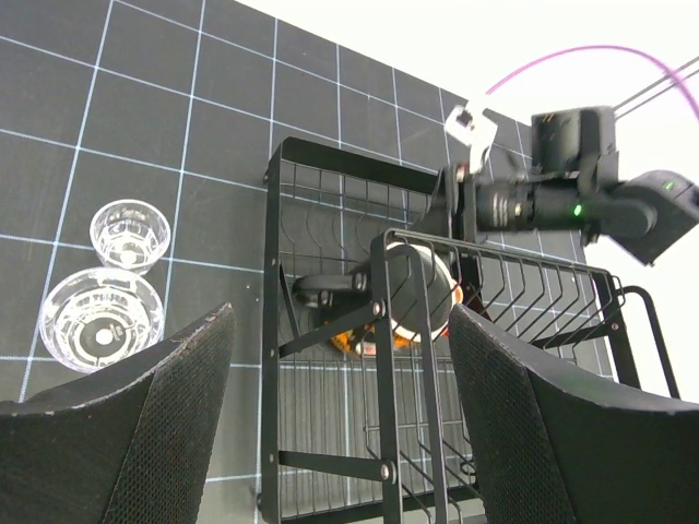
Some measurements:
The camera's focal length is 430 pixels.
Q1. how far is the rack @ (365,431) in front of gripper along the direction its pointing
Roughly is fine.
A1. 3 in

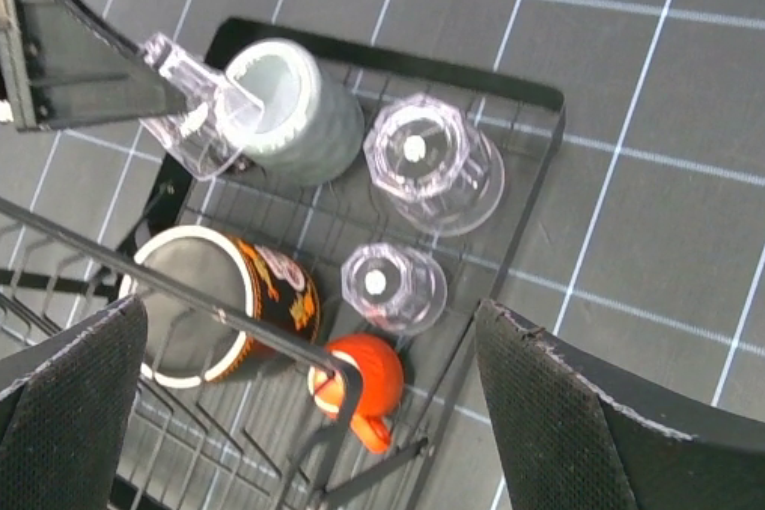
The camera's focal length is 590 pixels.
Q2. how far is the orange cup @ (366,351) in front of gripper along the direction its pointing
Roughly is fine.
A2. 5 in

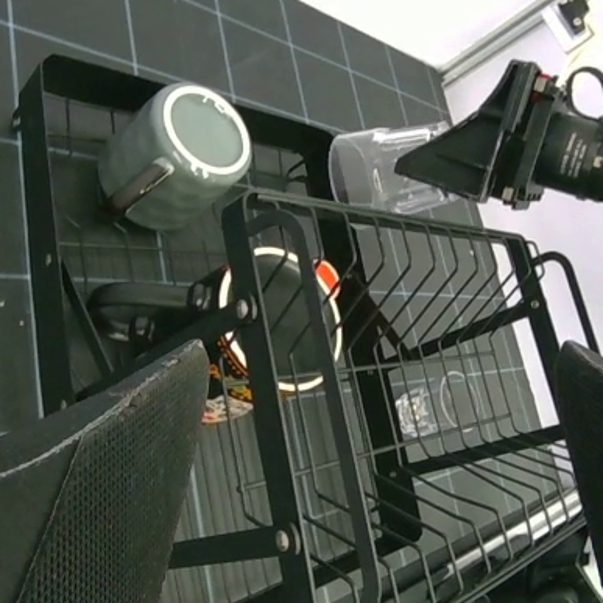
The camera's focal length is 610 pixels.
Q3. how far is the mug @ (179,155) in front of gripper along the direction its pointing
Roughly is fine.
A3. 10 in

